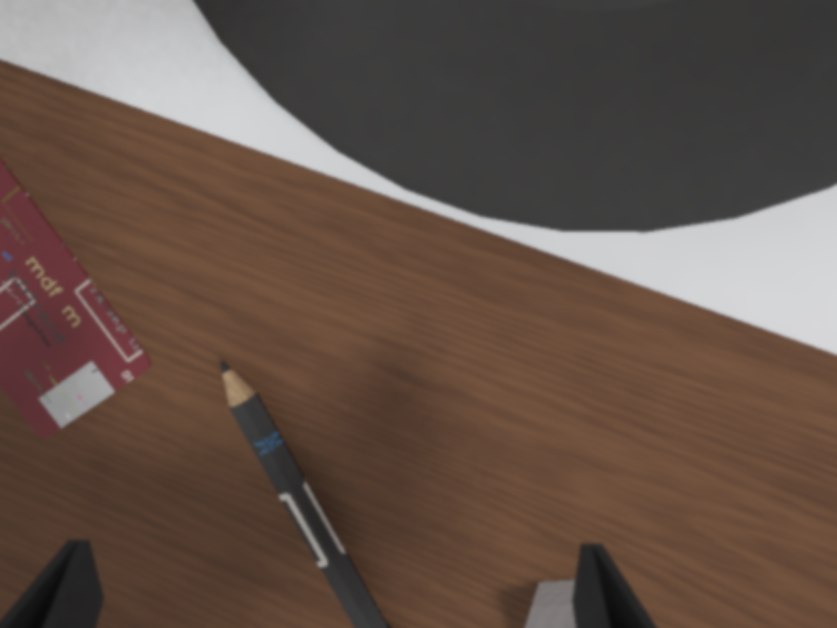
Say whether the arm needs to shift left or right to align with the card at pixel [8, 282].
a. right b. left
b.
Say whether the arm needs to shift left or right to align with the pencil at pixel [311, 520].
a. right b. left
b.
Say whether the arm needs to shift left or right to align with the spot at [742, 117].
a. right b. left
a.
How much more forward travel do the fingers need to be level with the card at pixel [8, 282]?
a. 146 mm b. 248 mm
a.
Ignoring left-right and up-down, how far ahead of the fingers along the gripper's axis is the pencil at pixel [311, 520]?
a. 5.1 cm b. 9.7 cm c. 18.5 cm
b.
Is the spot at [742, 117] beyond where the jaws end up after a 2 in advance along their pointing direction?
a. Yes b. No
a.
